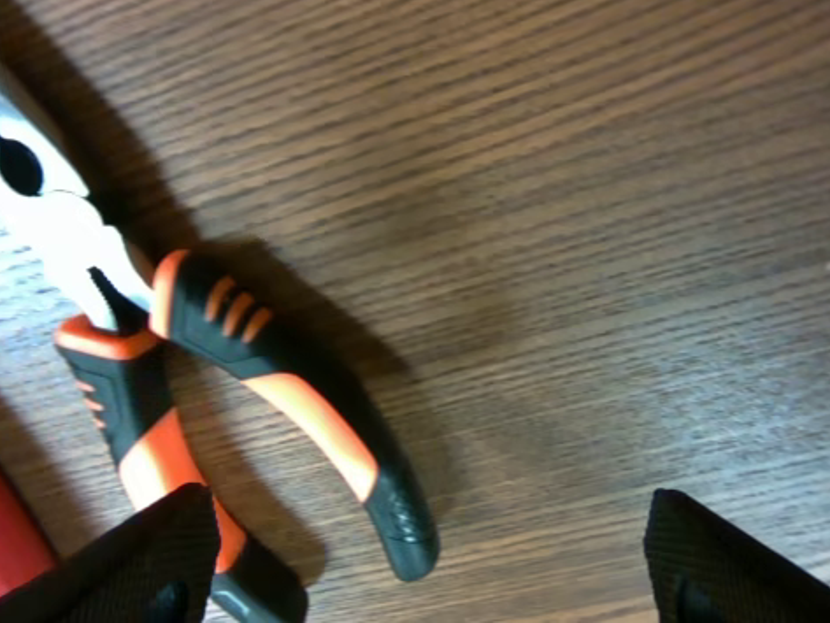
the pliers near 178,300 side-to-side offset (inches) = 2.0 to the left
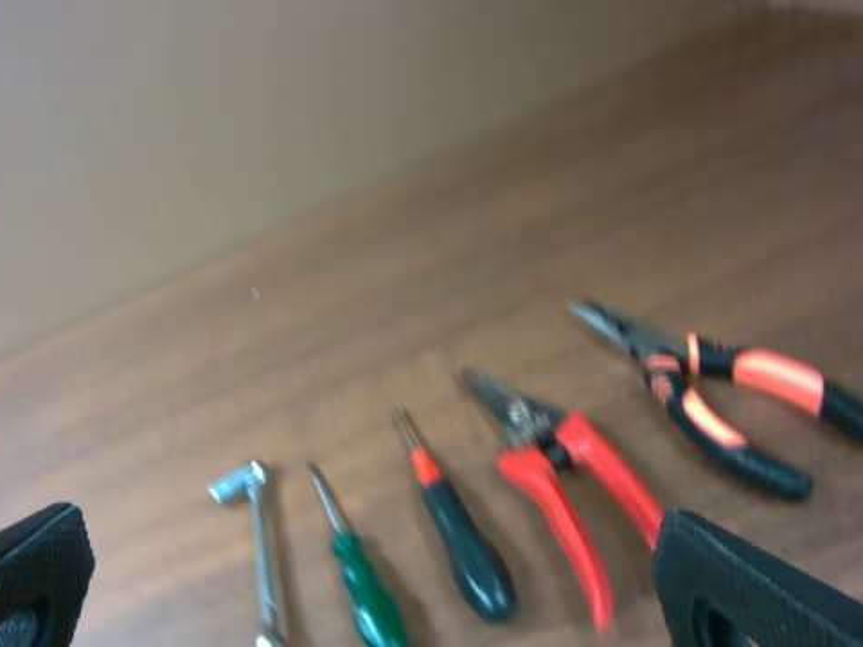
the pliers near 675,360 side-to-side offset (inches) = 6.2 to the right
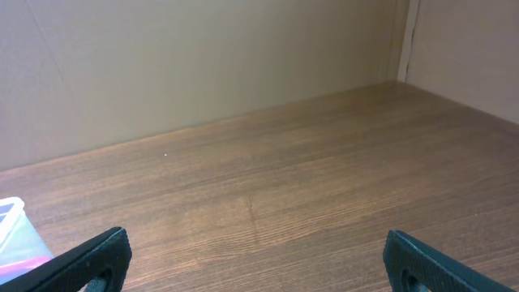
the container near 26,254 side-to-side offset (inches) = 9.9 to the left
